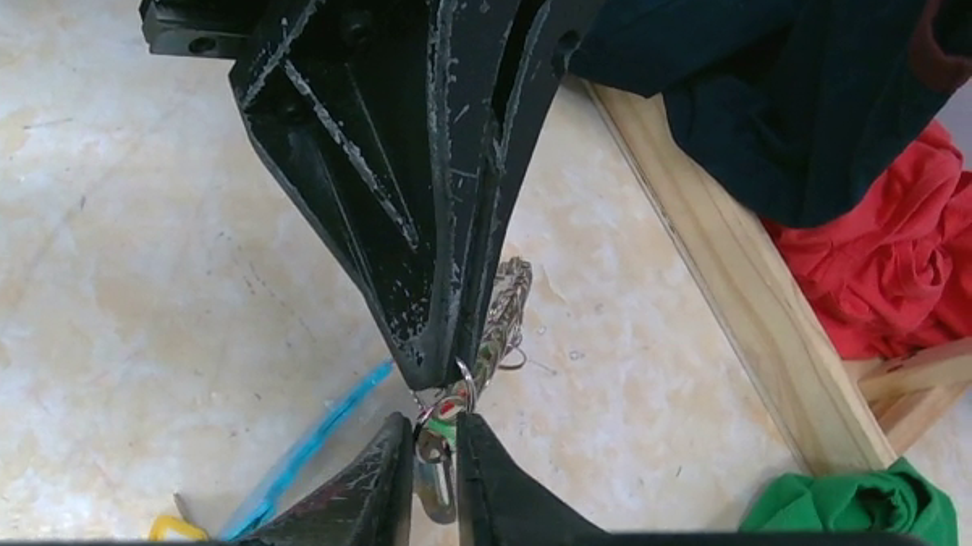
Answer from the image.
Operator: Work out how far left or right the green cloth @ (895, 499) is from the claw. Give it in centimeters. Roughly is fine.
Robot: 25 cm right
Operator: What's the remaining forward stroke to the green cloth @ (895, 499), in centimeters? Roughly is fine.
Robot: 7 cm
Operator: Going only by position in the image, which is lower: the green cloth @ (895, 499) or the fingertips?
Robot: the green cloth @ (895, 499)
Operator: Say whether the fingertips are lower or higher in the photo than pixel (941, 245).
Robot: lower
